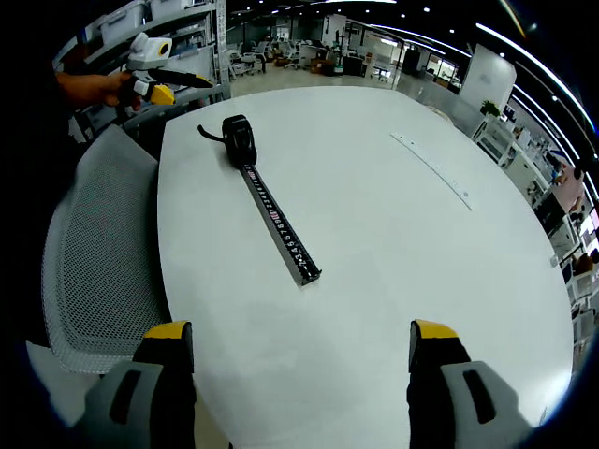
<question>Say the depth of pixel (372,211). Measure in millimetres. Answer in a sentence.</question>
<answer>It's roughly 299 mm from the lens.</answer>
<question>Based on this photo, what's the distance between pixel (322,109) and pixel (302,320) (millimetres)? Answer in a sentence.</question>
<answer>I get 557 mm.</answer>
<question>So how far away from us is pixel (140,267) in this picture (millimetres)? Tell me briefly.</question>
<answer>Roughly 223 mm.</answer>
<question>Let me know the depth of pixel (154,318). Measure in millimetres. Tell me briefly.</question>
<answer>189 mm or so.</answer>
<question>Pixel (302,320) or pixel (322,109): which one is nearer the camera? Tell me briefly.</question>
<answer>Pixel (302,320), it seems.</answer>
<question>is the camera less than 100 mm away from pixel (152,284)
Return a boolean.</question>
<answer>False</answer>
